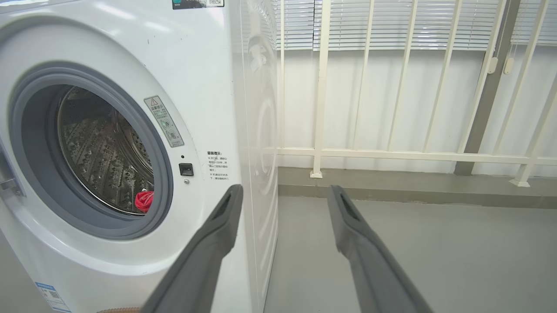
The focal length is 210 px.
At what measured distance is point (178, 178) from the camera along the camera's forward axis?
1.131ft

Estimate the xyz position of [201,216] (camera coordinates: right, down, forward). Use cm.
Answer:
(-12.6, 9.9, 34.8)

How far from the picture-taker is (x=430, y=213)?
37.11 inches

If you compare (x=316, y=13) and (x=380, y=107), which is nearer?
(x=316, y=13)

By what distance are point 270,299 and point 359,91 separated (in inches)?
37.56

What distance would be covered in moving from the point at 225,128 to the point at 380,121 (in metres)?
1.005

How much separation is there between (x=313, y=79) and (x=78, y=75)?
895 mm

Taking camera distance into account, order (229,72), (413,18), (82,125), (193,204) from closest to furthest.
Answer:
1. (229,72)
2. (193,204)
3. (82,125)
4. (413,18)

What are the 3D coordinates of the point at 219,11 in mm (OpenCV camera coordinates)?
(-67, -166, 241)

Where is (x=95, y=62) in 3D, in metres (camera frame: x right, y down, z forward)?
(-0.261, -0.134, 0.293)

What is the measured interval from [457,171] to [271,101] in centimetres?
124.0

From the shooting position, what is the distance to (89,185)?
0.491 m

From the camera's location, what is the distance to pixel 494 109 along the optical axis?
0.989 meters

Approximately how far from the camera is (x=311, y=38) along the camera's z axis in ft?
3.143

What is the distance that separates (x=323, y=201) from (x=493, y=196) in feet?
2.680

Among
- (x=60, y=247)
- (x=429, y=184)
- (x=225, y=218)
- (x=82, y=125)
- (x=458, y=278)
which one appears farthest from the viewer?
(x=429, y=184)

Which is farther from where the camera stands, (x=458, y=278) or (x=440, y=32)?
(x=440, y=32)

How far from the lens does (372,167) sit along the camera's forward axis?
1.236 m

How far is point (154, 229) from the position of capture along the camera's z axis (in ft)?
1.293

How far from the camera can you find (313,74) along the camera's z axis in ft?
3.339

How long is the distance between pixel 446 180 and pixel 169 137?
1.355 m

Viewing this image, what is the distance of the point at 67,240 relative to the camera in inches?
16.86

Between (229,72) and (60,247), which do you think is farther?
(60,247)
